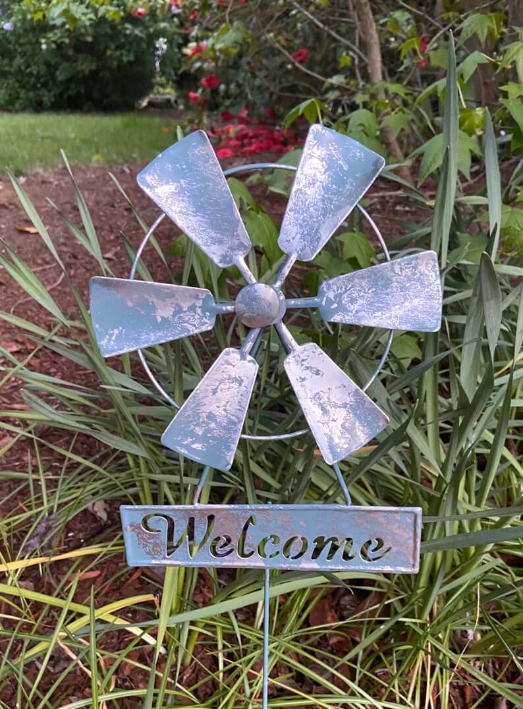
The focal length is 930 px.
Prompt: Which of these is closer to the viewer: the green leaf at (493, 184) or the welcome sign at (275, 537)?
Response: the welcome sign

Prompt: Grasp planning: width of the circular metal ring at (152, 230)?
Response: 217 mm

Prompt: how big is the blue-gray metal blade at (326, 190) lengthwise
Response: 99 mm

Prompt: From this photo, how wide is the blue-gray metal blade at (326, 190)?
Response: 51 mm

Prompt: How long is the welcome sign at (275, 537) at its longest point?
Response: 230 mm

